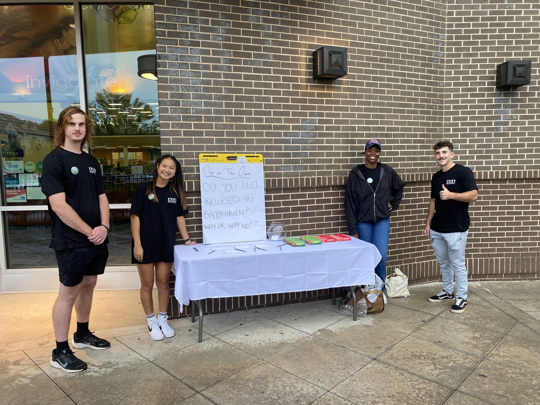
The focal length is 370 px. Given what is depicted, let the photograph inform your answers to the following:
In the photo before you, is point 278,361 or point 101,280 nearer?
point 278,361

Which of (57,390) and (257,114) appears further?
(257,114)

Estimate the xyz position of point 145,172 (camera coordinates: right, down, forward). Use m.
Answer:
(-1.94, -0.47, 5.77)

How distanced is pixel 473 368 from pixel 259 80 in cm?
379

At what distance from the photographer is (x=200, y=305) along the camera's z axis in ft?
12.3

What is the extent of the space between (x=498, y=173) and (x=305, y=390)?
4.68m

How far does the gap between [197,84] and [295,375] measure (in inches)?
128

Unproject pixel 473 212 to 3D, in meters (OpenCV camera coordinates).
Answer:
(3.18, 0.16, 5.79)

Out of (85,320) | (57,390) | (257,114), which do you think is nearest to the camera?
(57,390)

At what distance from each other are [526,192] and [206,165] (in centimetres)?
501

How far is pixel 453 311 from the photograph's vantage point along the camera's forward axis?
4527 millimetres

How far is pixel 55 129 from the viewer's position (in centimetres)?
341

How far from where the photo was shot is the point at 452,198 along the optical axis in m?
4.41

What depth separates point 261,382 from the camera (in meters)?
3.07

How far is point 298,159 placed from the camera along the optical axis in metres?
4.84

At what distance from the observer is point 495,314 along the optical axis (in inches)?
177

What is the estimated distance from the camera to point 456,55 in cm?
569

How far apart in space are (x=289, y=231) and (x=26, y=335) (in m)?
3.20

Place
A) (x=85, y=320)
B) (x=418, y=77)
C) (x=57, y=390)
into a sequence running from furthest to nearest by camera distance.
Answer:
(x=418, y=77)
(x=85, y=320)
(x=57, y=390)

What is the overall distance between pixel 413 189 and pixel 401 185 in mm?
827

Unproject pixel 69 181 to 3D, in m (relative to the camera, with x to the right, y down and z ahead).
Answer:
(-1.76, -0.19, 3.26)

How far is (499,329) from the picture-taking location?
408cm
